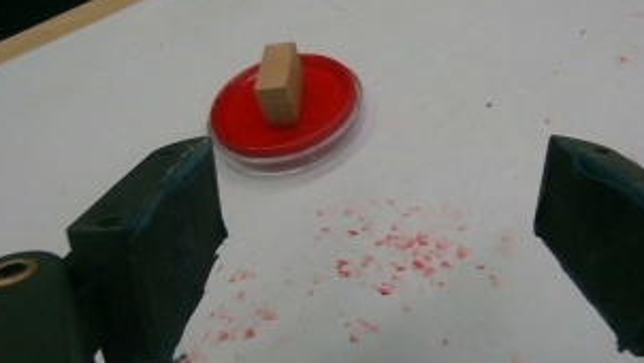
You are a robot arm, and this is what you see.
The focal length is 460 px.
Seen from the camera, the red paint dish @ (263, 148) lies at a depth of 21.2 cm.
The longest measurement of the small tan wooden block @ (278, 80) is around 4.0 cm.
